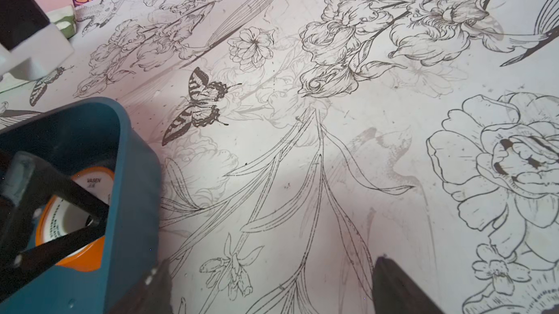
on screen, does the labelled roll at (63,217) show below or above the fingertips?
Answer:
above
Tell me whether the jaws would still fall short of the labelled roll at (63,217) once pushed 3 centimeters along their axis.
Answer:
yep
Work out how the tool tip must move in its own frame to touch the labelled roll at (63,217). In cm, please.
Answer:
13.7 centimeters to the left, 4.5 centimeters down, 7.0 centimeters forward
